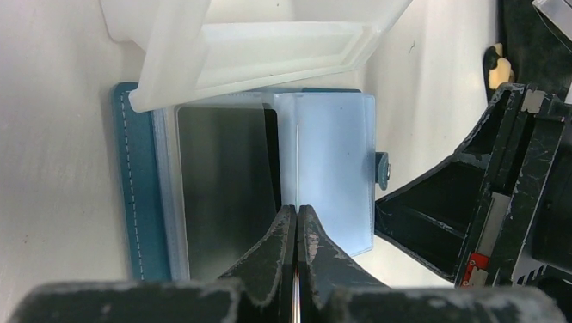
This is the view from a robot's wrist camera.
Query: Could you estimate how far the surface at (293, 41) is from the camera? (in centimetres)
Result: about 13.9 centimetres
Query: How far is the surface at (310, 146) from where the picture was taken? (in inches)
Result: about 7.6 inches
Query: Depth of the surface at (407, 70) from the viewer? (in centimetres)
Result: about 30.1 centimetres
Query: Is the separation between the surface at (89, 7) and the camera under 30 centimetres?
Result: yep
